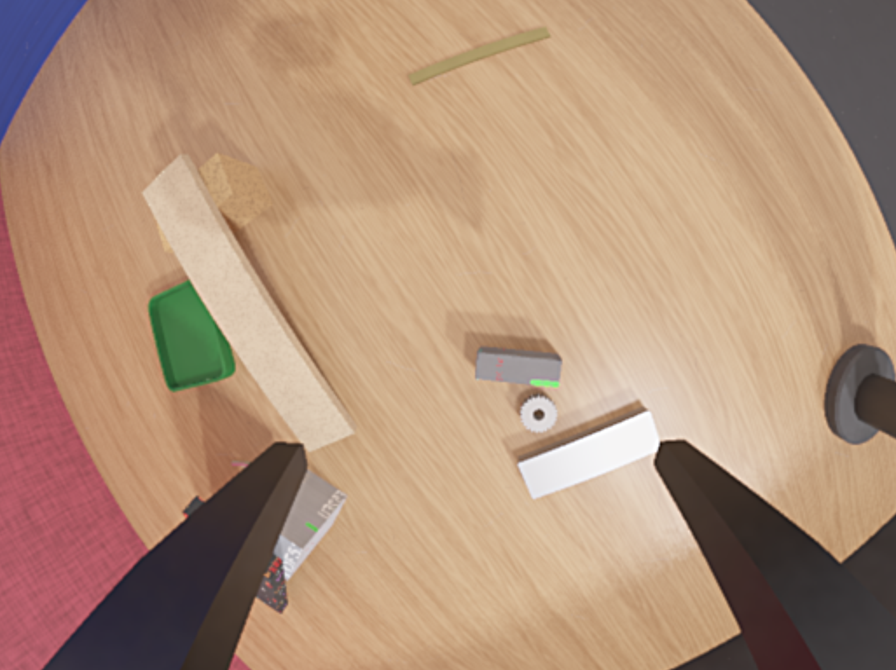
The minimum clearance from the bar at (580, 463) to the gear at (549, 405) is 1.6 centimetres.
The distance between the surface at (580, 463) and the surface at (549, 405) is 5.1 centimetres.
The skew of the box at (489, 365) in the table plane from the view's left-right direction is 4°.
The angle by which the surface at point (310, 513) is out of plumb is 0°.
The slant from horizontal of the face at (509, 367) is 0°.
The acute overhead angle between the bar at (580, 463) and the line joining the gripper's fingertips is 25°.
